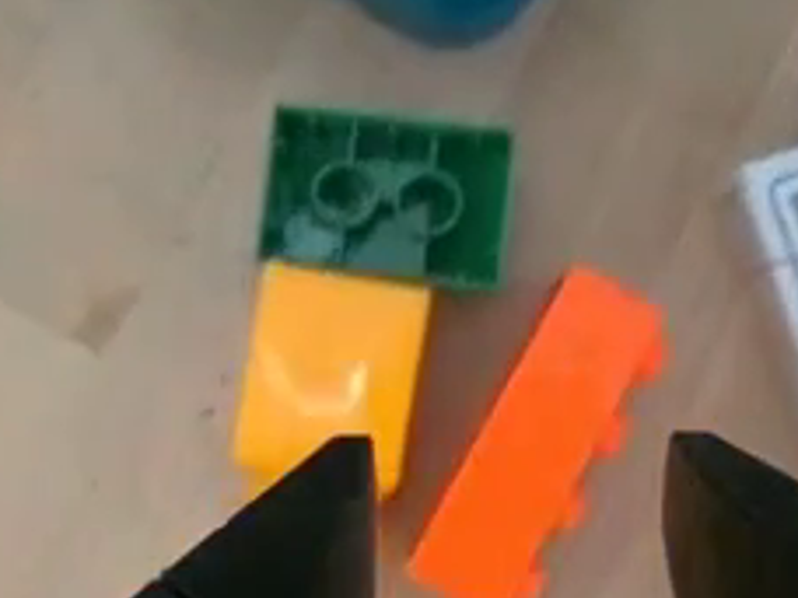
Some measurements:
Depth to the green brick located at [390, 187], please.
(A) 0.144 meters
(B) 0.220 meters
B
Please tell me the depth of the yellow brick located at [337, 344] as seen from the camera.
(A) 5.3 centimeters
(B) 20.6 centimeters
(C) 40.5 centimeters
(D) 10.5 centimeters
B
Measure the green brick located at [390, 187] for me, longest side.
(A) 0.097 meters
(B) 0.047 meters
B
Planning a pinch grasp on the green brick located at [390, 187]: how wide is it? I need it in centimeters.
3.1 centimeters
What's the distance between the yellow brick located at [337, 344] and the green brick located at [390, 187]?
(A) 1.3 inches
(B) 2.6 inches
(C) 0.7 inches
A
